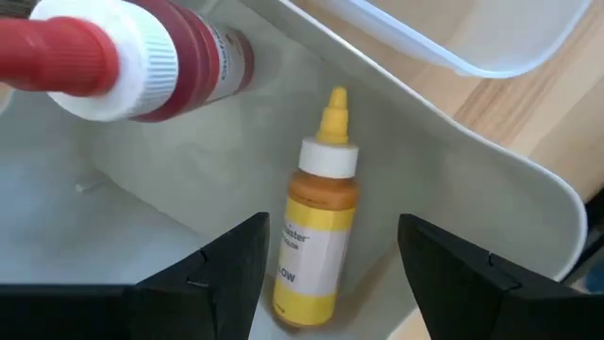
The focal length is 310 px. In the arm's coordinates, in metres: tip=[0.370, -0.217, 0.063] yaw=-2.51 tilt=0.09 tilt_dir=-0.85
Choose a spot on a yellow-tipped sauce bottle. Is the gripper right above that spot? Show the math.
Yellow-tipped sauce bottle: at (322, 190)
Going straight down, the gripper lands at: (327, 197)
Gap right in the picture ~ -0.002 m
Gap up in the picture ~ 0.003 m
Picture right, in the arm's axes = (cos(yaw), sin(yaw)) = (cos(-2.51), sin(-2.51)) = (-0.807, -0.590)
Picture up, in the arm's axes = (-sin(yaw), cos(yaw)) = (0.590, -0.807)
Move = gap right * picture right + gap up * picture up = -0.002 * (-0.807, -0.590) + 0.003 * (0.590, -0.807) = (0.003, -0.001) m
New position = tip + move = (0.370, -0.217) + (0.003, -0.001) = (0.373, -0.218) m
Length of the move = sqrt(0.003**2 + (-0.001)**2) = 0.003 m
Lined up (within 0.02 m)? 0.003 < 0.02, so yes
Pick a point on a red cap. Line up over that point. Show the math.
Red cap: at (59, 58)
Going straight down, the gripper lands at: (327, 197)
Gap right in the picture ~ -0.055 m
Gap up in the picture ~ 0.052 m
Picture right, in the arm's axes = (cos(yaw), sin(yaw)) = (cos(-2.51), sin(-2.51)) = (-0.807, -0.590)
Picture up, in the arm's axes = (-sin(yaw), cos(yaw)) = (0.590, -0.807)
Move = gap right * picture right + gap up * picture up = -0.055 * (-0.807, -0.590) + 0.052 * (0.590, -0.807) = (0.075, -0.010) m
New position = tip + move = (0.370, -0.217) + (0.075, -0.010) = (0.445, -0.227) m
Length of the move = sqrt(0.075**2 + (-0.010)**2) = 0.076 m
Already lined up (within 0.02 m)? 0.076 >= 0.02, so no
